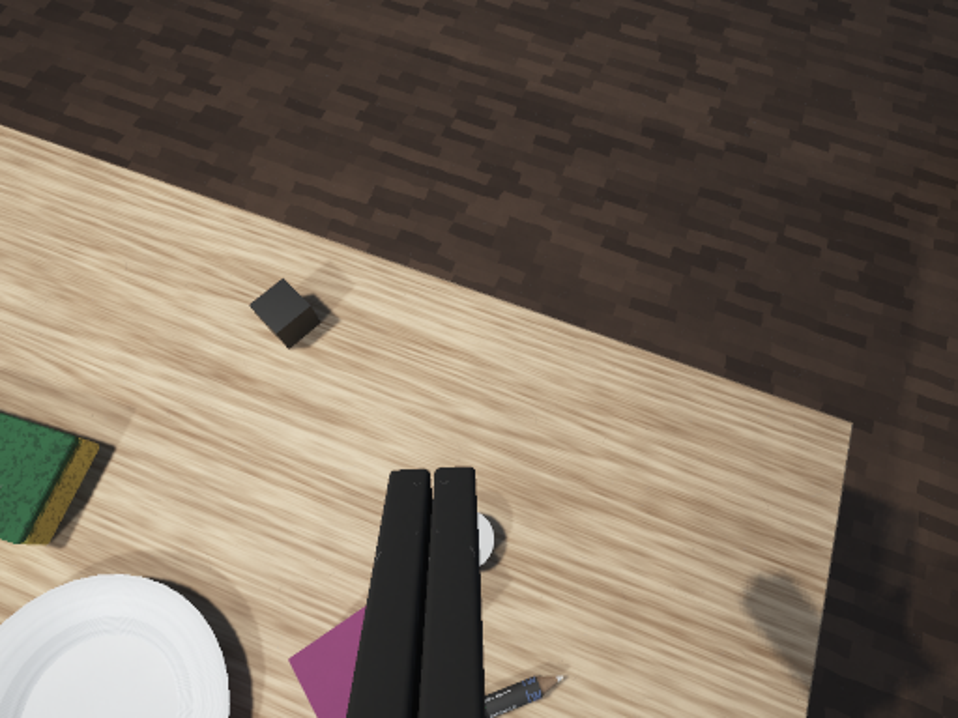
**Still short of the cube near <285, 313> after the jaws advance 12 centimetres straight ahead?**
yes

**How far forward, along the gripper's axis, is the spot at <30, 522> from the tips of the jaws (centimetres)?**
17.7

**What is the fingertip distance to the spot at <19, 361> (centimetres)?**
42.6

